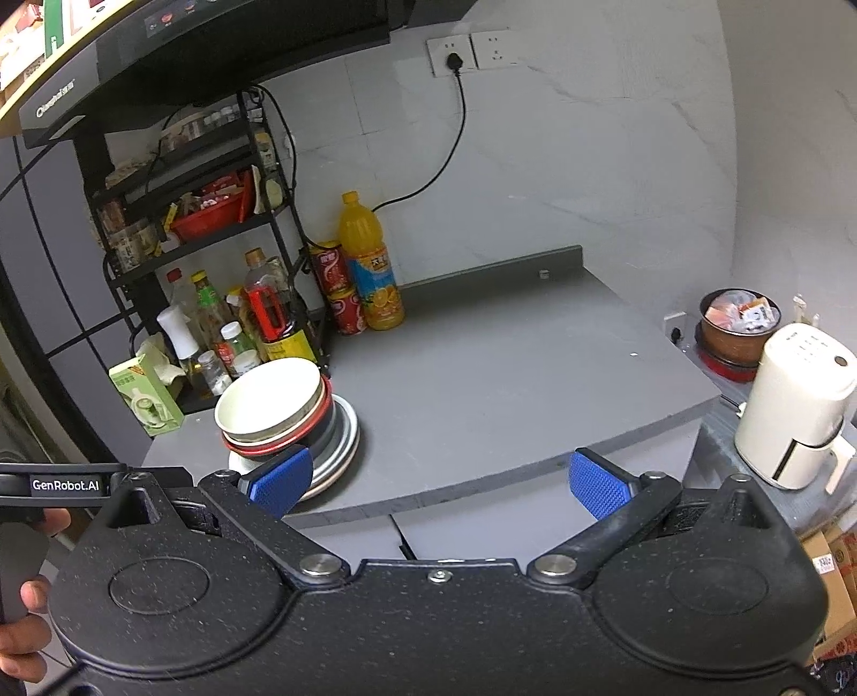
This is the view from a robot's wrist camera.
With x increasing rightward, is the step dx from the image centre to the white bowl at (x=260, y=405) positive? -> no
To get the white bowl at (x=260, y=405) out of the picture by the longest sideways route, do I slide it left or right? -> right
